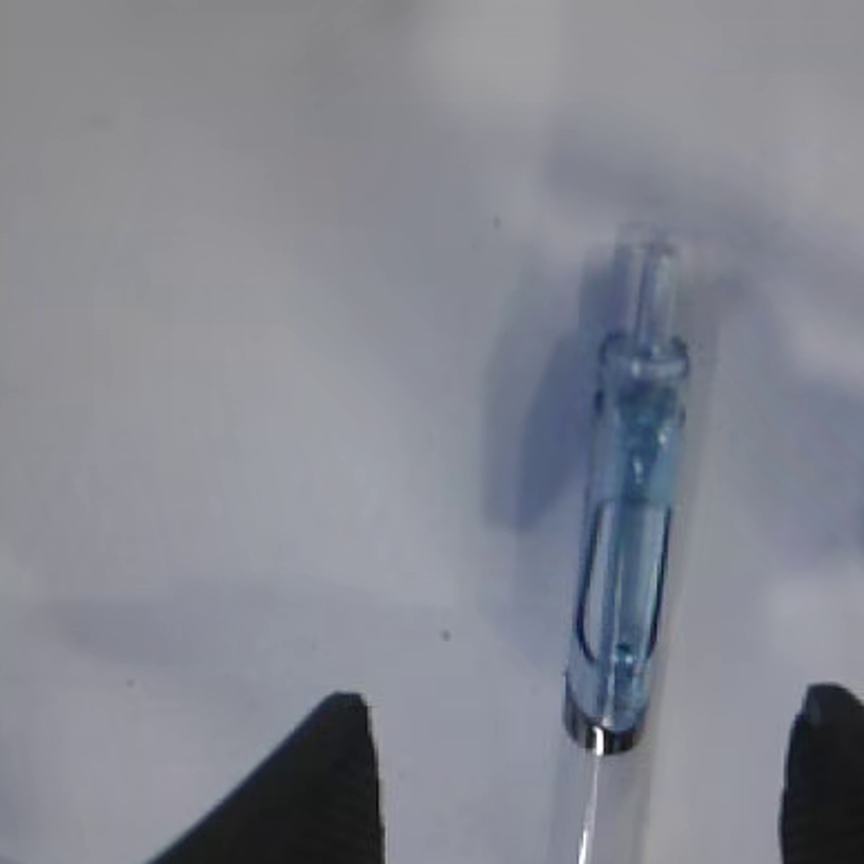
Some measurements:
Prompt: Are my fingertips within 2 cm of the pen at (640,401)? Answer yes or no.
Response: no

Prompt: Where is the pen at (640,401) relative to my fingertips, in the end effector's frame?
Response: right: 0.9 cm, up: 2.9 cm, forward: 2.4 cm

